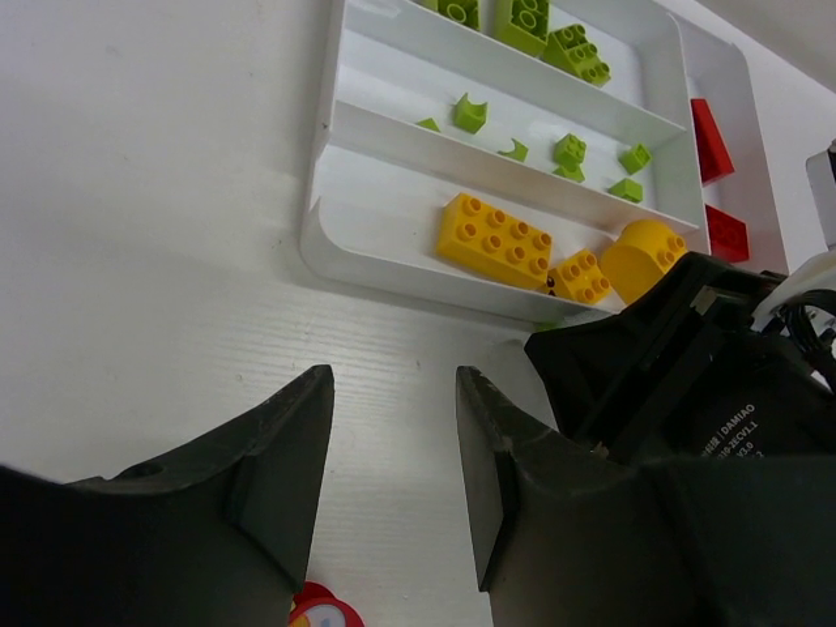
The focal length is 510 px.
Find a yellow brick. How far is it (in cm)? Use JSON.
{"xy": [480, 238], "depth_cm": 27.7}
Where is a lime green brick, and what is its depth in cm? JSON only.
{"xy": [628, 190], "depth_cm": 34.9}
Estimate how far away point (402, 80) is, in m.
0.31
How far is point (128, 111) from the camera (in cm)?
23.2
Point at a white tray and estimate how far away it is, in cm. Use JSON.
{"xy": [401, 62], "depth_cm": 30.9}
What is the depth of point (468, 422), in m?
0.13
